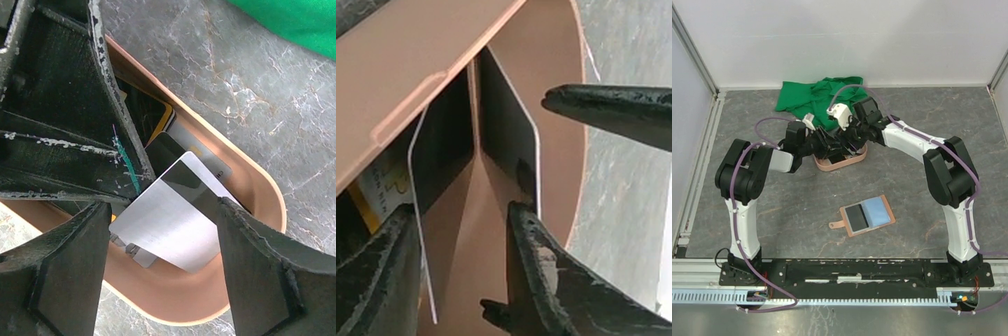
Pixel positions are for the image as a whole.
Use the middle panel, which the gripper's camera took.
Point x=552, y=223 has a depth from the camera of 21.8 cm.
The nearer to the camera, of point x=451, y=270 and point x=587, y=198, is point x=451, y=270.
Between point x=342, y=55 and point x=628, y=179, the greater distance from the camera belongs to point x=628, y=179.
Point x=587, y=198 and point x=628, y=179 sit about 12.3 cm from each other.
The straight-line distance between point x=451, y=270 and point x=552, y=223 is 4.1 cm.
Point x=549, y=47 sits 20.2 cm from the camera.
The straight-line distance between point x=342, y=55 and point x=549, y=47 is 8.8 cm.
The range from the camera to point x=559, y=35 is 19.5 cm.
